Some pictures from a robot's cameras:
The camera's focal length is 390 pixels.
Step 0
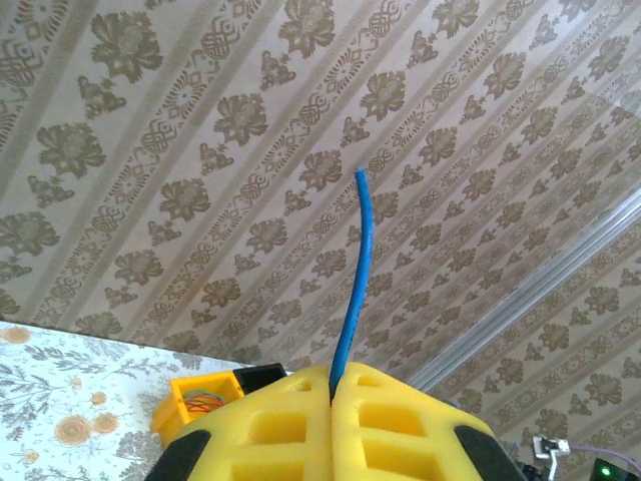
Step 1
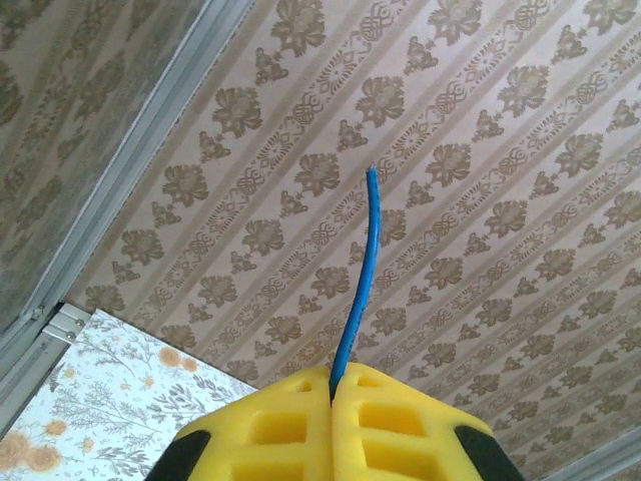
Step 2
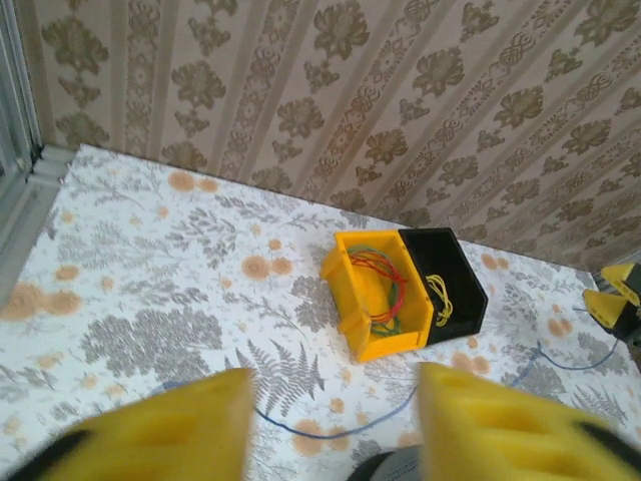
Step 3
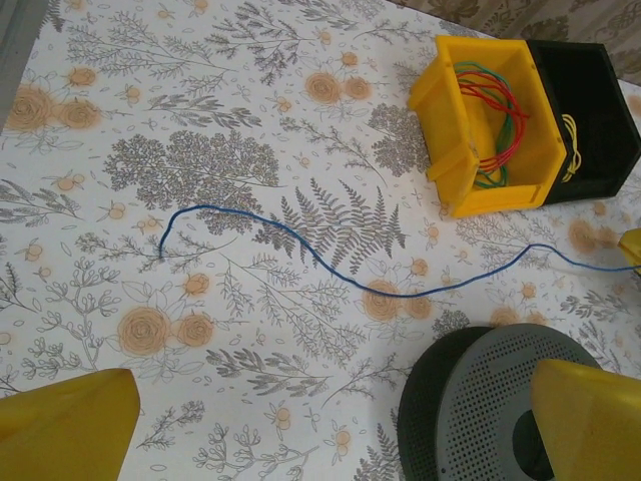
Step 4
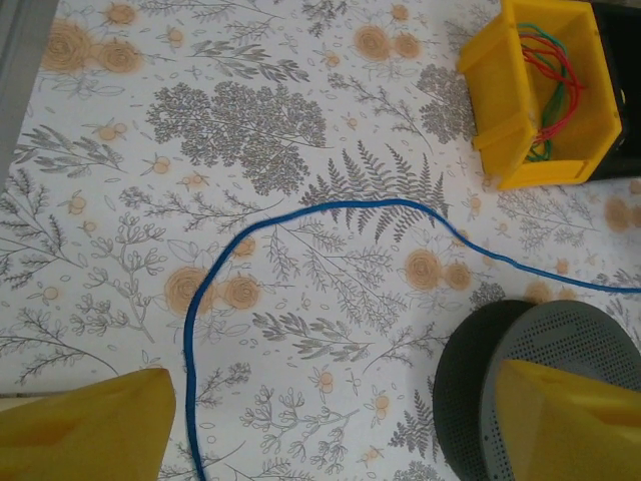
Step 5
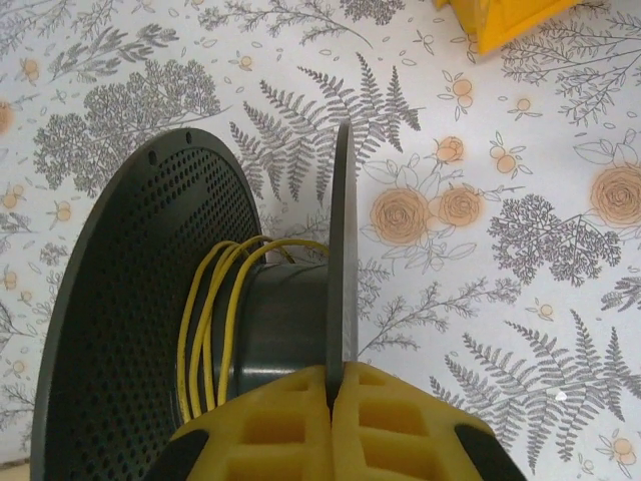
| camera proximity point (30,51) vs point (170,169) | point (170,169) |
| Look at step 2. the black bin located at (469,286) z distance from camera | 65.0 centimetres |
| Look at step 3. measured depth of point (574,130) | 48.7 centimetres |
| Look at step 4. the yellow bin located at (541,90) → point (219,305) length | 43.5 centimetres |
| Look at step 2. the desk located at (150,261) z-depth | 51.7 centimetres |
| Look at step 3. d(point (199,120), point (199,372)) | 23.5 centimetres |
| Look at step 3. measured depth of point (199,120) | 38.1 centimetres |
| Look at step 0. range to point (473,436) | 6.1 centimetres |
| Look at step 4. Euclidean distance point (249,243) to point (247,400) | 12.9 centimetres |
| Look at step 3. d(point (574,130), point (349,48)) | 30.1 centimetres |
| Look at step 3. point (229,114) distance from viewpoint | 39.2 centimetres |
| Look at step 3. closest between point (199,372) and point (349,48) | point (199,372) |
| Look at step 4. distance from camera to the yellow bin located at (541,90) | 45.7 centimetres |
